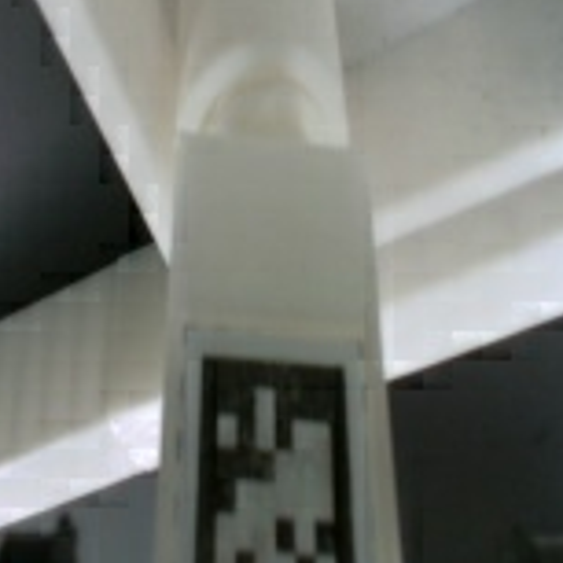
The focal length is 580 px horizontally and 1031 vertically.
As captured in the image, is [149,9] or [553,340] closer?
[149,9]

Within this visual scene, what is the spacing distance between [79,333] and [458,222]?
10.7 cm

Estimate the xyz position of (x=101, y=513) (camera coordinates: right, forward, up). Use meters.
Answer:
(-0.080, 0.257, -0.058)

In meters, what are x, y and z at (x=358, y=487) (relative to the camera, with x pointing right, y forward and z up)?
(0.010, 0.080, -0.016)

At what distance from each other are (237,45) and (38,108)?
65mm

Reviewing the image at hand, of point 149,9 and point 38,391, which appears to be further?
point 38,391

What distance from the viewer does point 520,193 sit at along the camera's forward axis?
0.13 meters

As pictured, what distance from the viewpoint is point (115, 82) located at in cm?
9.9

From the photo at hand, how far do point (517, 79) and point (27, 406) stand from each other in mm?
140

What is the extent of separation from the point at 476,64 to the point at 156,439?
101mm

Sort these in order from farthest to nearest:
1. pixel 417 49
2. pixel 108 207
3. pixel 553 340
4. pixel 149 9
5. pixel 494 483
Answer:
pixel 494 483 > pixel 553 340 > pixel 108 207 > pixel 417 49 > pixel 149 9

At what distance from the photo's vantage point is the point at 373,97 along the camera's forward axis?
0.472ft

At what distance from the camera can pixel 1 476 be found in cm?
16.7

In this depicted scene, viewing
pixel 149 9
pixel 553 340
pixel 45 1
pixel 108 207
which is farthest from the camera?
pixel 553 340

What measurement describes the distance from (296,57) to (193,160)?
0.03 metres

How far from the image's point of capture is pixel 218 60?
0.337 feet

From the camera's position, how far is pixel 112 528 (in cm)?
26.6

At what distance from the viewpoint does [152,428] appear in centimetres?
16.0

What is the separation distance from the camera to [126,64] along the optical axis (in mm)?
101

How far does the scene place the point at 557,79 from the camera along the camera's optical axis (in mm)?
132

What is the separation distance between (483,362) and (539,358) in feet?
0.07

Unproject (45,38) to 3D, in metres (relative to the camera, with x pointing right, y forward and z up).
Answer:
(-0.054, 0.131, 0.031)

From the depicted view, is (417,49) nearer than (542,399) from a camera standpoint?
Yes
